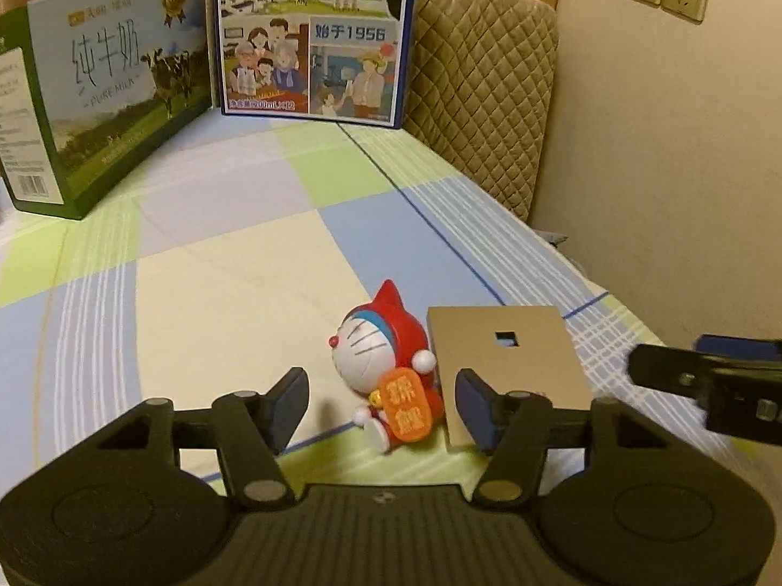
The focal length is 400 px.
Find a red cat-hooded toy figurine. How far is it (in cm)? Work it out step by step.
Position in the image: (383, 357)
Endpoints: (364, 304), (412, 441)
Size in pixels = √((412 − 364)² + (441 − 304)²) = 145 px
True size ≈ 6.5 cm
Depth = focal length × true size ÷ size in pixels = 400 × 6.5 ÷ 145 = 17.9 cm
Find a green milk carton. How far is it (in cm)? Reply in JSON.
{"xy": [87, 75], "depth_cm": 24.2}
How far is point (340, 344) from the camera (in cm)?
17.9
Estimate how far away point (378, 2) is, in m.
0.342
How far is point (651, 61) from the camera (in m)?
0.519
